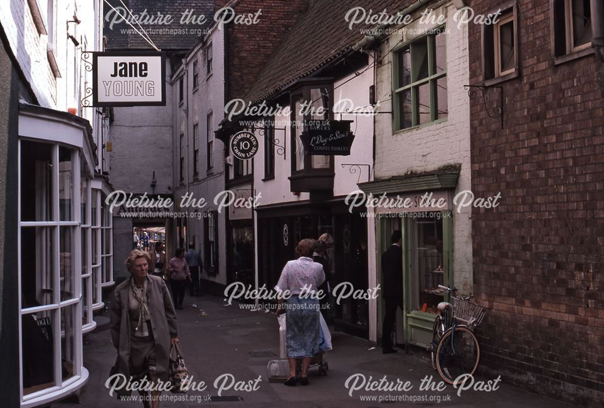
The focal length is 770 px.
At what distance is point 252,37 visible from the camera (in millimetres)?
27245

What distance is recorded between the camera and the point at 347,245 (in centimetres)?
1609

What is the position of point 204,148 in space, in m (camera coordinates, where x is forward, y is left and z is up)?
(30.71, 3.88, 2.23)

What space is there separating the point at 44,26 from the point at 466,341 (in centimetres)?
697

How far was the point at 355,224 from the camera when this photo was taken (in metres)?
15.6

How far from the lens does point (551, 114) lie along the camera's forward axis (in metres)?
9.14

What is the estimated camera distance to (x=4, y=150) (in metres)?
6.25

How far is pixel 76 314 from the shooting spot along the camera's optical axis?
26.4ft

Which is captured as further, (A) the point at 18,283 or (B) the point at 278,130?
(B) the point at 278,130

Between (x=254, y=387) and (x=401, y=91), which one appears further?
(x=401, y=91)

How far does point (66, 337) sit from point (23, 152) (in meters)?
1.91

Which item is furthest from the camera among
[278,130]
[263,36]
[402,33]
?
[263,36]

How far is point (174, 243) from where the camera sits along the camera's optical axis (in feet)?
128

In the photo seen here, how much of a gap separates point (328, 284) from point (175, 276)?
9260 millimetres

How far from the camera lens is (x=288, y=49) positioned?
984 inches

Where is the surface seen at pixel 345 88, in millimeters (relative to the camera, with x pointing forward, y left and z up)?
(16032, -914, 2416)

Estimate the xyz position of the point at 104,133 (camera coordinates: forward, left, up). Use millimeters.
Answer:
(27267, 6993, 2487)

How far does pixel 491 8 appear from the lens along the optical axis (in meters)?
10.4

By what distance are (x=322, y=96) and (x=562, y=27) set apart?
8.18m

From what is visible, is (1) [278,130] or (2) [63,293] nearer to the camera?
(2) [63,293]

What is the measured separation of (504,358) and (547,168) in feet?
8.63

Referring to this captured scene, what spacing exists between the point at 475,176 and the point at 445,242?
1279 millimetres

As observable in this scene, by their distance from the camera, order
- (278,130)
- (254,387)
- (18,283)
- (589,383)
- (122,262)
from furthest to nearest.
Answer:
(122,262), (278,130), (254,387), (589,383), (18,283)
